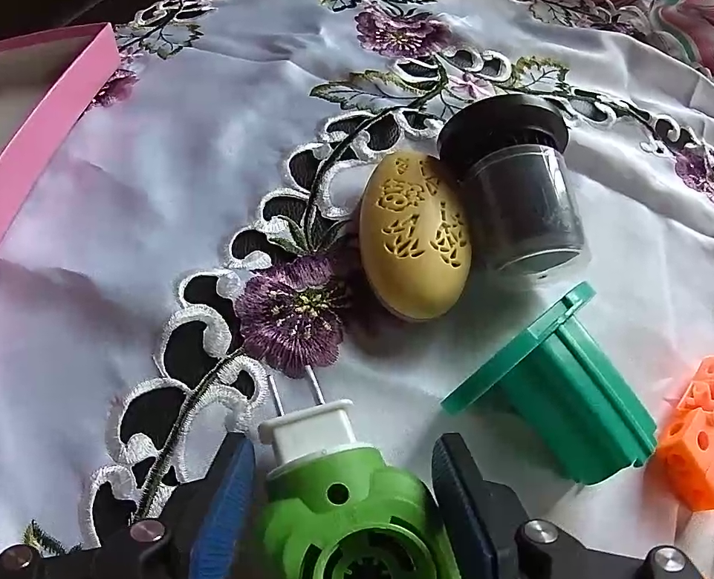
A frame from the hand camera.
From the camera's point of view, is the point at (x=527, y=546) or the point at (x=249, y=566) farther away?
The point at (x=249, y=566).

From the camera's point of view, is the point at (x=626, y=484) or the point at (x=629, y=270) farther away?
The point at (x=629, y=270).

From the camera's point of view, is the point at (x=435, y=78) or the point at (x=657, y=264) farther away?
The point at (x=435, y=78).

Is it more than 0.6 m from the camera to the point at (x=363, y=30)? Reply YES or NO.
NO.

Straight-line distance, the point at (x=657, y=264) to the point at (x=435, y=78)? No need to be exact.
0.16 m.

